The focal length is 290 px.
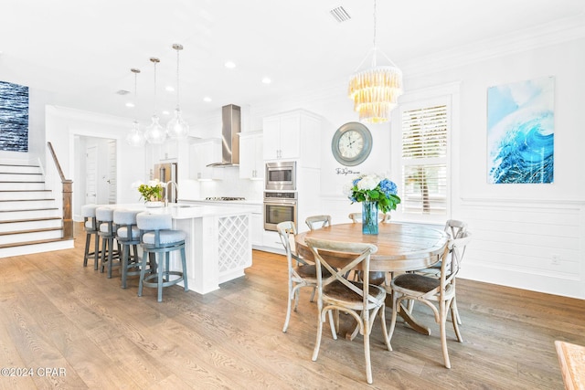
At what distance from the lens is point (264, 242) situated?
5199mm

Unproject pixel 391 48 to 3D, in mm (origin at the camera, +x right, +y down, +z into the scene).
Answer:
(1287, -1898, 3701)

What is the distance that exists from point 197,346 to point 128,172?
721 centimetres

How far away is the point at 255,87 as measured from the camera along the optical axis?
5105mm

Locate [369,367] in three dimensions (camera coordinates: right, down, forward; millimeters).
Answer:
(483, 1080, 1782)

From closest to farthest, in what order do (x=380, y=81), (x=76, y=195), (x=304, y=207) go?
(x=380, y=81) < (x=304, y=207) < (x=76, y=195)

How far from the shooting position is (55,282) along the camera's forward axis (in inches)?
138

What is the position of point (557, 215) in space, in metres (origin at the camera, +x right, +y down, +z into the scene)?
(2.96, 0.22, 3.19)

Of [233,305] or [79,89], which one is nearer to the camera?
[233,305]

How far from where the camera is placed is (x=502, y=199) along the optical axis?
348 cm

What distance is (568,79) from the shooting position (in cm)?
315

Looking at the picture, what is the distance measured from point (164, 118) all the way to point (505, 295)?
764 cm

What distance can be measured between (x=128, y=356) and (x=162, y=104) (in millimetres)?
5403

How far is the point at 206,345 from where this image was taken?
2168 mm

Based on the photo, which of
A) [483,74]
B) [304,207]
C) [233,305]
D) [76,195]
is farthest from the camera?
[76,195]

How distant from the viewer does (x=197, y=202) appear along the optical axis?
6.48 m

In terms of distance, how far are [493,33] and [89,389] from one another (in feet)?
16.2

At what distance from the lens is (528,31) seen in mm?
3248

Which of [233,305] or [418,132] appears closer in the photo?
[233,305]

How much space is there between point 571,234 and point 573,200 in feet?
1.23

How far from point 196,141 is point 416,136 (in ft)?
16.8

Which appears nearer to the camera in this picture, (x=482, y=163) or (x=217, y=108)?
(x=482, y=163)

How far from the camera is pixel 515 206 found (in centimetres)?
341
